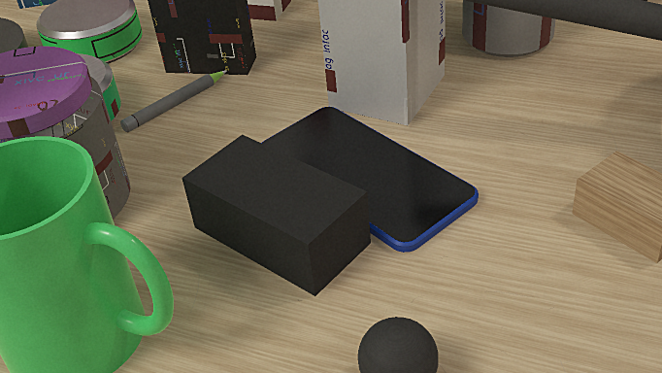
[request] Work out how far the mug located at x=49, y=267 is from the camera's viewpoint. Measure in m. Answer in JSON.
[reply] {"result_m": 0.365}
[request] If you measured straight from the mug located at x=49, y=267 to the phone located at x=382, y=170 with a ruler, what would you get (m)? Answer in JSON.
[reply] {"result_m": 0.232}
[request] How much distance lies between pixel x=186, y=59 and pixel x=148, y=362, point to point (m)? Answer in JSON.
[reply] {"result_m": 0.294}
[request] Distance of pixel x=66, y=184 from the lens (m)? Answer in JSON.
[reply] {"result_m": 0.421}
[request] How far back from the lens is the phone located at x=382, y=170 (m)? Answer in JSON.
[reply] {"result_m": 0.522}
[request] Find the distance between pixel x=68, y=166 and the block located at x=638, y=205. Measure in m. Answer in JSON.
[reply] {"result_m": 0.315}
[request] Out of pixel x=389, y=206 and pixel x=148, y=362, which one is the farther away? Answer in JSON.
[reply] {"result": "pixel x=389, y=206"}
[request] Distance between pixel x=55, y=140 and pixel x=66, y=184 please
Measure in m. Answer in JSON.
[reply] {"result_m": 0.029}
